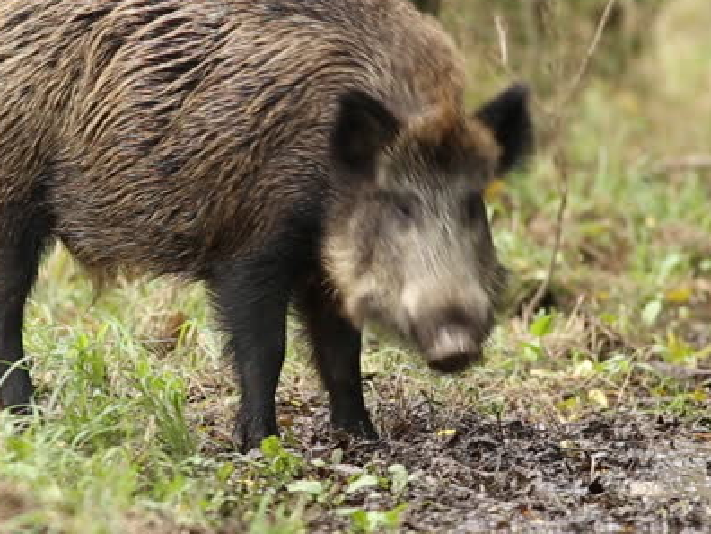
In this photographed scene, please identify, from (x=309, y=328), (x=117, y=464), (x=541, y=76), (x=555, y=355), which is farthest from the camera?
(x=541, y=76)

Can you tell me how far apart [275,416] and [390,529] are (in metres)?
1.74

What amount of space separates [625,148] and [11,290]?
8.07 meters

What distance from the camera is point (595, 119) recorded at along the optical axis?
19515 millimetres

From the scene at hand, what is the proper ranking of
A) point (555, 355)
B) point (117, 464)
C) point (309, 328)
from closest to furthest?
point (117, 464), point (309, 328), point (555, 355)

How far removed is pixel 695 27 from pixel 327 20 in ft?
60.6

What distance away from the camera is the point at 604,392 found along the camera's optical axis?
506 inches

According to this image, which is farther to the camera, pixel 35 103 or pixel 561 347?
pixel 561 347

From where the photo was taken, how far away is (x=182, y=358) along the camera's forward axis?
1286 cm

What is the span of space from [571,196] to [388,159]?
22.6ft

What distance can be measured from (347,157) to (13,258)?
4.86 ft

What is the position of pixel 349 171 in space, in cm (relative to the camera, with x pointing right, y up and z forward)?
(-2, 28, 1046)

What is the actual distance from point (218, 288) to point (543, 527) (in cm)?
165

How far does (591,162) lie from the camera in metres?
18.2

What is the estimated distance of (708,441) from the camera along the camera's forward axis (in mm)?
11957

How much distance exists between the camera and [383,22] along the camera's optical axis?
36.3 feet

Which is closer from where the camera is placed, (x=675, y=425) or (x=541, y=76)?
(x=675, y=425)

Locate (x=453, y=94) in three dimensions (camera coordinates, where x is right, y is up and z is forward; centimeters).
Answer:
(30, 53, 1084)

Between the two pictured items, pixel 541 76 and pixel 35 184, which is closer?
pixel 35 184

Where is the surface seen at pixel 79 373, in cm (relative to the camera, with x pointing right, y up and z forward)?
(-88, -34, 1135)

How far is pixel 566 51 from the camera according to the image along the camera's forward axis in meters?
16.2

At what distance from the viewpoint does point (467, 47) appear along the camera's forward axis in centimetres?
1598

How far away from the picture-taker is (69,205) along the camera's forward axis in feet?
37.2
